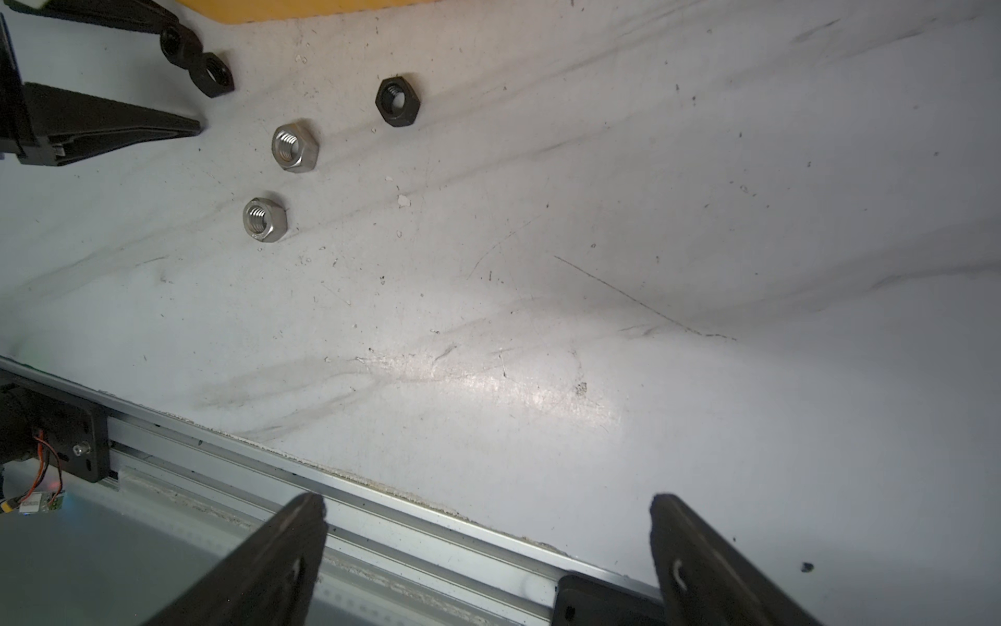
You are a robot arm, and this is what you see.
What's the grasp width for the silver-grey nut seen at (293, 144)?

Roughly 0.028 meters

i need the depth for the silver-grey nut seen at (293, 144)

Roughly 0.222 meters

